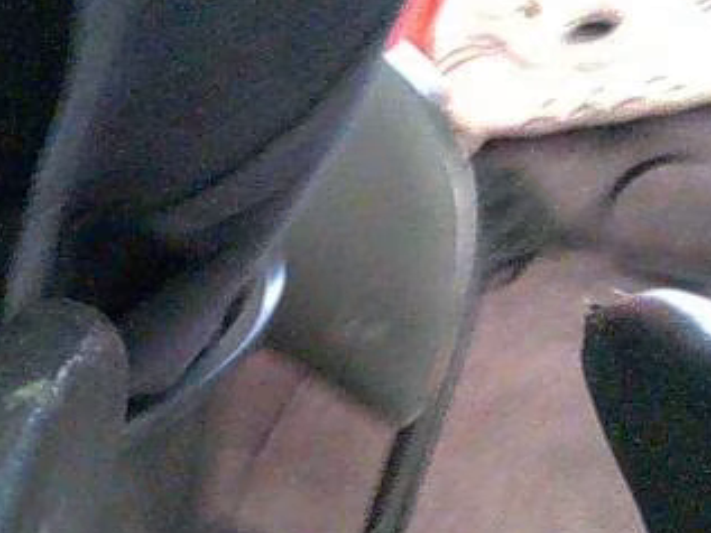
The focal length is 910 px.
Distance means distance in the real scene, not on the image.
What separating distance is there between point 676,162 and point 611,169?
0.199 feet

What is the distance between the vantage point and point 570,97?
36.18 inches

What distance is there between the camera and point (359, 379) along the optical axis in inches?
18.12

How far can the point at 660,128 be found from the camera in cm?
92.8

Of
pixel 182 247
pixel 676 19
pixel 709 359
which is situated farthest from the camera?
pixel 676 19

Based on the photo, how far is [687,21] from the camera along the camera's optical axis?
857 millimetres

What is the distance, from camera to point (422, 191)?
45.9cm

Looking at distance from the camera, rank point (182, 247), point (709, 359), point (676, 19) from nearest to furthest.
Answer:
point (709, 359) < point (182, 247) < point (676, 19)

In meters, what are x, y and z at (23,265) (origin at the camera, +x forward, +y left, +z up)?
(0.099, 0.037, 0.000)

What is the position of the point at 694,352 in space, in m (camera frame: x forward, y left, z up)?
(0.086, -0.031, -0.008)

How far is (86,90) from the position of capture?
0.082m

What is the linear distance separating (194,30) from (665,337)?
5.4 centimetres

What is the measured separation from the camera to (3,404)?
0.068 metres

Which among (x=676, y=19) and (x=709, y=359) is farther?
(x=676, y=19)

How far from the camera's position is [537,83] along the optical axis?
925mm

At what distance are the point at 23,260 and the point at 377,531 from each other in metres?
0.383

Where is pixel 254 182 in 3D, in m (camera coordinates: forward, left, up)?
(0.112, 0.012, 0.010)

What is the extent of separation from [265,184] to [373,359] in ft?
1.142

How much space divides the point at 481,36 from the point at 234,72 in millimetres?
879

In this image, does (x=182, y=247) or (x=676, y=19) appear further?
(x=676, y=19)

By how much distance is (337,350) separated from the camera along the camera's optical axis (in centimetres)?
46.7

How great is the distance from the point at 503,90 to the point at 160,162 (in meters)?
0.880
